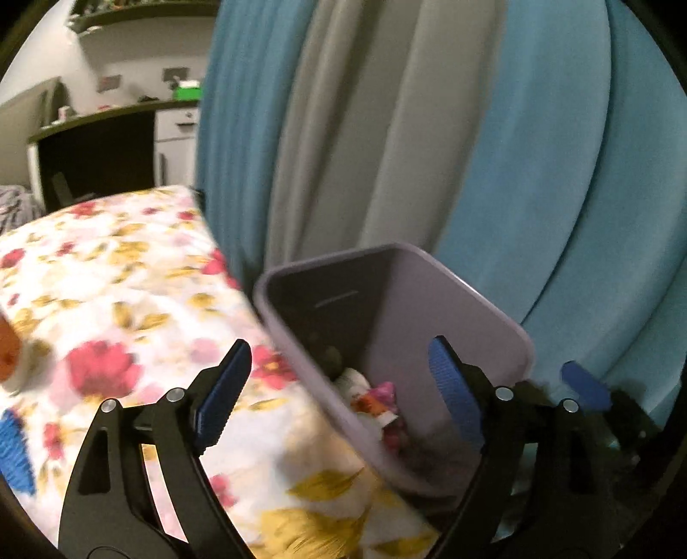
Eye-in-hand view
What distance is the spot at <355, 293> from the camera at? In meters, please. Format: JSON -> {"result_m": 0.33}
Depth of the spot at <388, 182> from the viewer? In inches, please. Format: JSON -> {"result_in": 13}
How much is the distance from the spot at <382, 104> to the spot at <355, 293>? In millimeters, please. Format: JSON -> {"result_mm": 259}
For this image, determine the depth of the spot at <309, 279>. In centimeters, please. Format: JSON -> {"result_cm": 27}
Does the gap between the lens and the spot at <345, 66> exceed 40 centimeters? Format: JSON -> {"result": false}
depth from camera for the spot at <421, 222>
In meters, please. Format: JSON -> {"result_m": 0.34}
